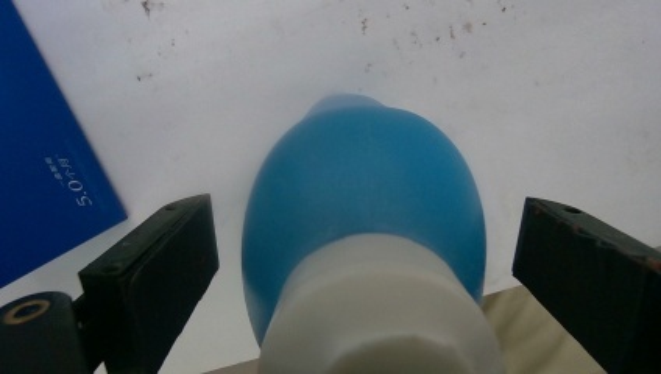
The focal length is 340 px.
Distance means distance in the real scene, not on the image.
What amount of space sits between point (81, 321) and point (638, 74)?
30.6cm

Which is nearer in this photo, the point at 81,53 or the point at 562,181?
the point at 81,53

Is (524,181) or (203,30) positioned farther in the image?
(524,181)

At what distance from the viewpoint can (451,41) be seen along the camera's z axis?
0.696 ft

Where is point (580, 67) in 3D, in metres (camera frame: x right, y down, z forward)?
(0.161, -0.077, 0.216)

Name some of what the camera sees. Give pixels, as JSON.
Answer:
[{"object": "blue bottle", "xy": [367, 203]}]

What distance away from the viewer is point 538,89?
22.0cm

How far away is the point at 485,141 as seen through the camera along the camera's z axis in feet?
0.748

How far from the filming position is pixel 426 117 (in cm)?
22.4

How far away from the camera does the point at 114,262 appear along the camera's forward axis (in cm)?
6.4

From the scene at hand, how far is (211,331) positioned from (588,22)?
0.336 meters

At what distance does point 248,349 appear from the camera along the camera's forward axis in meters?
0.265

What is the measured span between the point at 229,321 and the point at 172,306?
0.202 meters

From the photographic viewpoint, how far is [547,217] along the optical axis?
85 mm

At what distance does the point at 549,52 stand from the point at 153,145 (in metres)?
0.265

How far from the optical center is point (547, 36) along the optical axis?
0.212 meters

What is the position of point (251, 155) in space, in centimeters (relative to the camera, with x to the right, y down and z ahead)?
(-5.3, -2.2, 22.9)
